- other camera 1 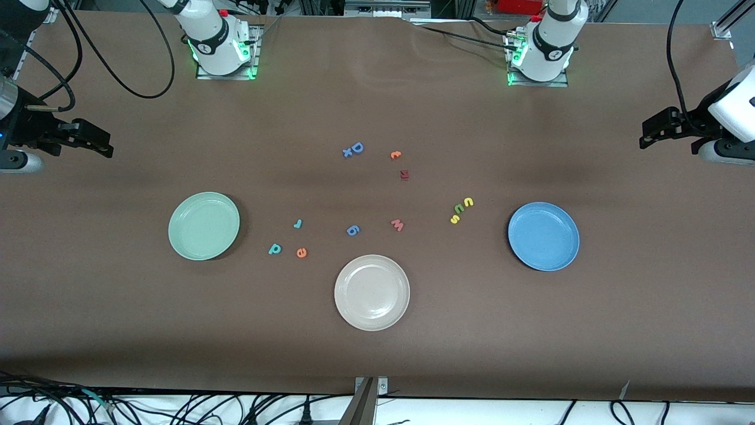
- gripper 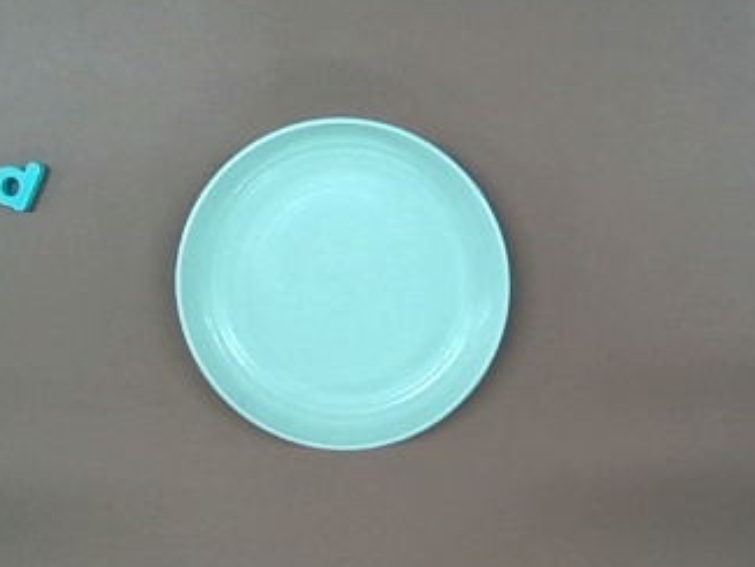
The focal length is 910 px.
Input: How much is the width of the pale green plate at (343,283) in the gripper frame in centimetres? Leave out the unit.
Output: 19.9
